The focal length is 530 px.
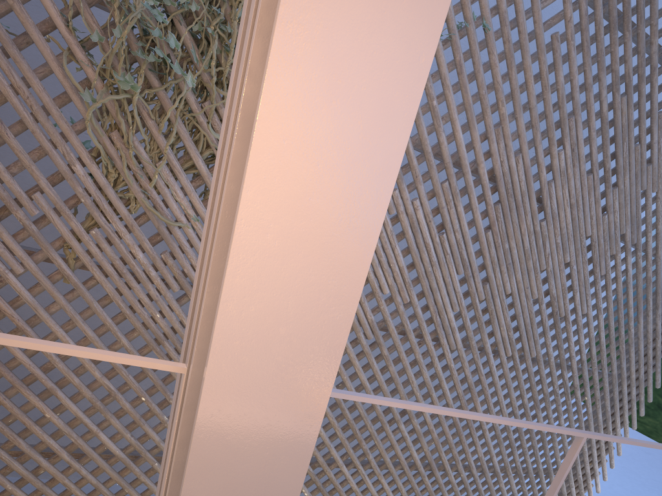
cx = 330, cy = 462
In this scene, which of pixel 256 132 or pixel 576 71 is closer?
pixel 256 132

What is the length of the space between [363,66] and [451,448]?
279 centimetres

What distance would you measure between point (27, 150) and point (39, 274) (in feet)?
4.90

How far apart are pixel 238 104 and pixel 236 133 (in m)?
0.03

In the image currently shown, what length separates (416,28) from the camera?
48 cm

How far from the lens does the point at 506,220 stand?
2.54 meters

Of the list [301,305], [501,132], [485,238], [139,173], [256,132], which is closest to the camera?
[256,132]

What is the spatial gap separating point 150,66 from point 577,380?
2834 millimetres

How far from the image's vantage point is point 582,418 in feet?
11.8

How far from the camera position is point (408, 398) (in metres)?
2.89

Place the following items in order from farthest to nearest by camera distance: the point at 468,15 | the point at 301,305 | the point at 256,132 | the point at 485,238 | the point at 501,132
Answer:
the point at 485,238, the point at 501,132, the point at 468,15, the point at 301,305, the point at 256,132

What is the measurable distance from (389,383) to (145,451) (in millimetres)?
1265

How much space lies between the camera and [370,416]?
4.32 m

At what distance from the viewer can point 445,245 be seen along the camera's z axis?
2.46m

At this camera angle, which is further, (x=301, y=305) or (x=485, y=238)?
(x=485, y=238)

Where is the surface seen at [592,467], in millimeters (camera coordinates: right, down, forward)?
(2040, 44, 4150)

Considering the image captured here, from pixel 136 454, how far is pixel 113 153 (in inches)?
47.1

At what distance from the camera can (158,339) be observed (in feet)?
6.83

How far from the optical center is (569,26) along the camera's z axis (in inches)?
86.9

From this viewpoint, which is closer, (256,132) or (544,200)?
(256,132)

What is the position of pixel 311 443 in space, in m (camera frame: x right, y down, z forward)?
(-0.02, -0.02, 0.65)

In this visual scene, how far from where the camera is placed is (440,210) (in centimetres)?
237

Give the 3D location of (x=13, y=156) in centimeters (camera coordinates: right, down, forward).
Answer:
(-164, -158, 275)
